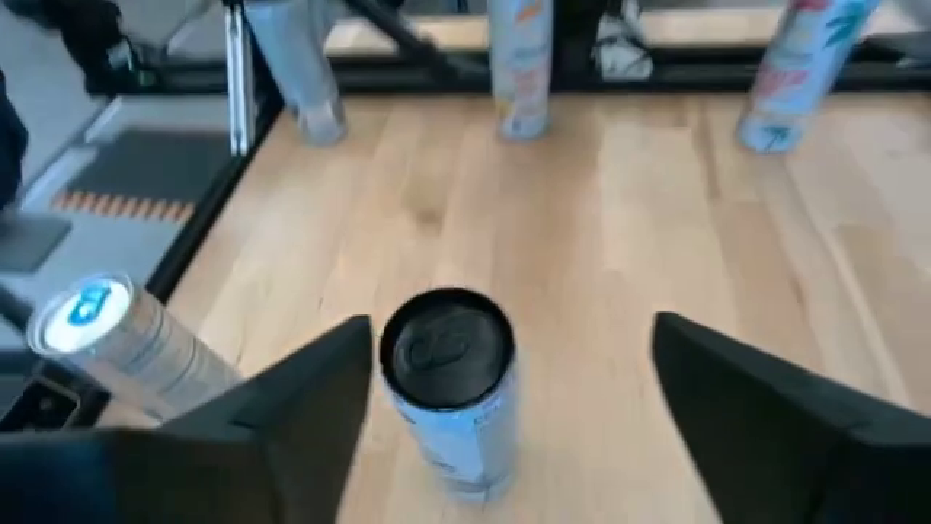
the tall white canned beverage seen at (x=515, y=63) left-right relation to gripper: right
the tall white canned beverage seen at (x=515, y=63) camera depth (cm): 43.4
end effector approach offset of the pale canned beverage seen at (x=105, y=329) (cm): 11.1
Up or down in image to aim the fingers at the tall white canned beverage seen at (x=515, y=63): up
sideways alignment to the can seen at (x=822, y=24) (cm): right by 26.3
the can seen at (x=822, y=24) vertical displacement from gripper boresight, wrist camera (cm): up by 10.0
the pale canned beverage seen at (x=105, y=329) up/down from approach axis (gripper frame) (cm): down by 5.8
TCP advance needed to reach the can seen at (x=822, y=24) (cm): 30.4
